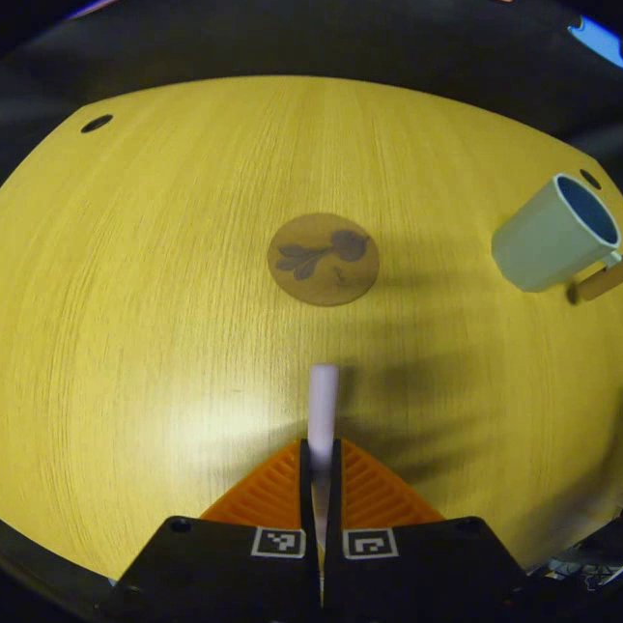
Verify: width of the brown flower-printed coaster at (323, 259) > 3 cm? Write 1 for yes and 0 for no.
1
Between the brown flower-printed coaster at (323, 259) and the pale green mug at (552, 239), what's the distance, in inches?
6.5 in
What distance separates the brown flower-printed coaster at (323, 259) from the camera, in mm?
205 mm
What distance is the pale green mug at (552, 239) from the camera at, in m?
0.164 m
